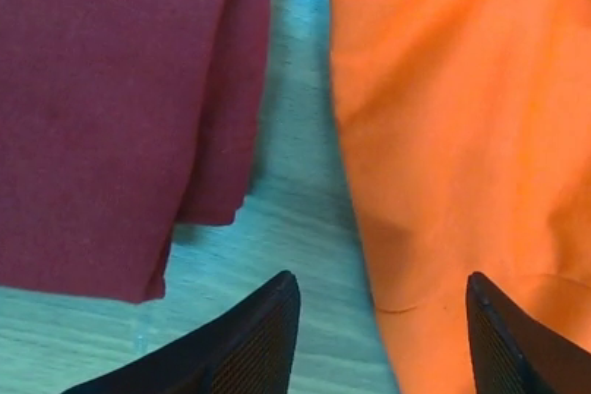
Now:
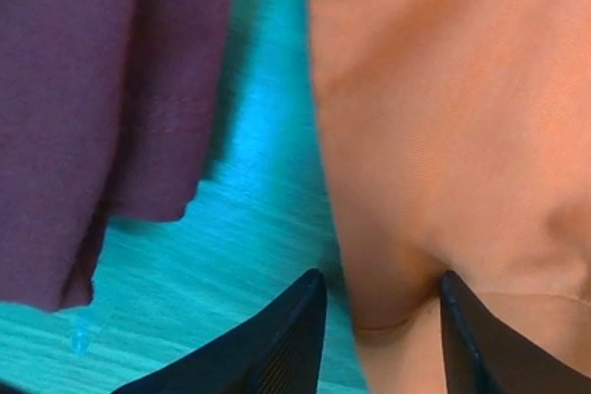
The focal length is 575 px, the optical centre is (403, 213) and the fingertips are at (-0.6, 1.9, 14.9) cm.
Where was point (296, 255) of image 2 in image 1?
[320, 251]
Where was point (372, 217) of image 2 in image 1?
[389, 217]
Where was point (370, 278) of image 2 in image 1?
[389, 268]
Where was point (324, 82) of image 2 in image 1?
[344, 116]
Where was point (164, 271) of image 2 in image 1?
[211, 274]
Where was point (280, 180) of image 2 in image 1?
[305, 190]
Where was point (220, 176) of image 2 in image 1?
[259, 190]
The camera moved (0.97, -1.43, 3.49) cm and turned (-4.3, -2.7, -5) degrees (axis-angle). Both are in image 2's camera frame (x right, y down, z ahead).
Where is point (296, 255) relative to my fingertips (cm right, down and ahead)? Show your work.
Match in image 1: (320, 251)
Lens distortion: small
Without the rotation = (320, 251) rotated by (4.3, 2.7, 5) degrees = (346, 202)
Shift in y = 202 - 255 = -53 px
Pixels from centre = 202 - 213 = -11 px
Depth = (focal length × move down - pixels from centre × move ahead) / shift = (575 × (-1.43) - (-11) × 3.49) / (-53) = (-822.25 - (-38.39)) / (-53) = -783.86 / (-53) = 14.8 cm
Right of the camera = (x - centre x) × depth / focal length = (296 - 403) × 14.8 / 575 = -2.8 cm
Down from the camera = (y - centre y) × depth / focal length = (255 - 213) × 14.8 / 575 = 1.1 cm
From the fingertips = (right, down, depth) - fingertips = (-2.8, 1.1, 14.8) - (-0.6, 1.9, 14.9) = (-2.2, -0.8, -0.1) cm
If I closed now, would that point be between the fingertips? maybe
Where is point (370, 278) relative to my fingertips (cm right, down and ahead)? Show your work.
Match in image 1: (389, 268)
Lens distortion: small
Without the rotation = (389, 268) rotated by (4.3, 2.7, 5) degrees = (413, 224)
Shift in y = 224 - 278 = -54 px
Pixels from centre = 224 - 213 = 11 px
Depth = (focal length × move down - pixels from centre × move ahead) / shift = (575 × (-1.43) - 11 × 3.49) / (-54) = (-822.25 - 38.39) / (-54) = -860.64 / (-54) = 15.9 cm
Right of the camera = (x - centre x) × depth / focal length = (370 - 403) × 15.9 / 575 = -0.9 cm
Down from the camera = (y - centre y) × depth / focal length = (278 - 213) × 15.9 / 575 = 1.8 cm
From the fingertips = (right, down, depth) - fingertips = (-0.9, 1.8, 15.9) - (-0.6, 1.9, 14.9) = (-0.3, -0.1, 1.0) cm
If I closed now, would that point be between the fingertips? maybe
